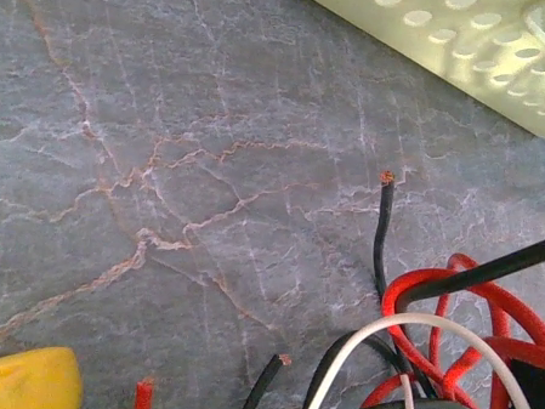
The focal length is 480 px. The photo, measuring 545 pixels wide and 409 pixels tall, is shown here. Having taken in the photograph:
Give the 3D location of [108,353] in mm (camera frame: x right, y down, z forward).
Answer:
(-36, 33, 107)

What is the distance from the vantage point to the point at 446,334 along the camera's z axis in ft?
0.61

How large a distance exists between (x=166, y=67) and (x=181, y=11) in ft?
0.06

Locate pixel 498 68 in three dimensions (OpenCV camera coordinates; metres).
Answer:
(0.086, -0.052, 0.178)

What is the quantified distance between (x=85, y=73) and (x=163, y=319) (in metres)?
0.06

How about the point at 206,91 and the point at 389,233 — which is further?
the point at 389,233

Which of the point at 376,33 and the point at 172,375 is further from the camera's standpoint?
the point at 376,33

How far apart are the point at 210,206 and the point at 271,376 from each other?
4.9 cm

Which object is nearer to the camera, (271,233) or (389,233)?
(271,233)

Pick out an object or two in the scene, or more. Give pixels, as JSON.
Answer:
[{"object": "cables", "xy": [433, 390]}]

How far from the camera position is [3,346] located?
3.74 inches

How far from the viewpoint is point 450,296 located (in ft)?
0.63

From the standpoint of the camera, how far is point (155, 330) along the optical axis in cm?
11.5

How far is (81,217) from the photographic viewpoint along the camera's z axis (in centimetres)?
10.6

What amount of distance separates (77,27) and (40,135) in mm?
27

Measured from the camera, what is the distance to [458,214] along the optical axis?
0.20 metres

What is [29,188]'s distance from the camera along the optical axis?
0.10m

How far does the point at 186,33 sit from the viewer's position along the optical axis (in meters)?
0.13
